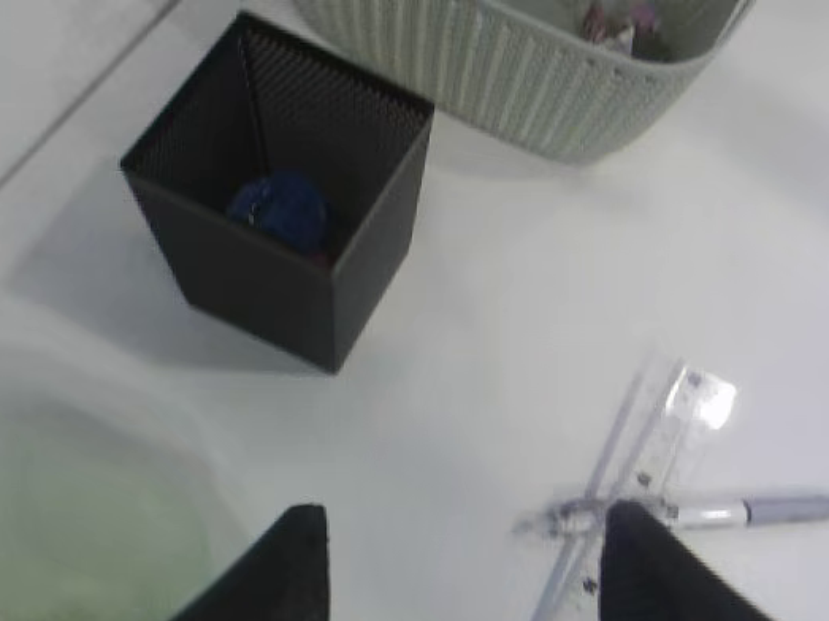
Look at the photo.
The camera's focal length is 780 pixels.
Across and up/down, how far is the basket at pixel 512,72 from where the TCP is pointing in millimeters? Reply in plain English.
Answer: 21 millimeters to the right and 66 millimeters up in the gripper frame.
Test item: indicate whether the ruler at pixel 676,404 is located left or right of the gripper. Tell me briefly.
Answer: Right, judging by the image.
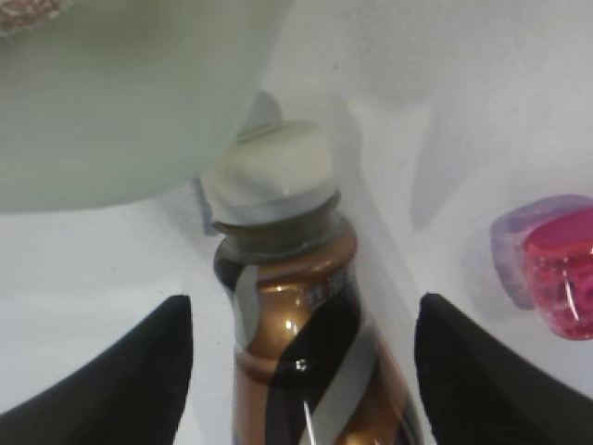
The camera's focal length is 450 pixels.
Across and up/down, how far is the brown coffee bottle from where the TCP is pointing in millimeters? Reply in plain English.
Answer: 3 millimeters to the right and 6 millimeters down in the gripper frame.
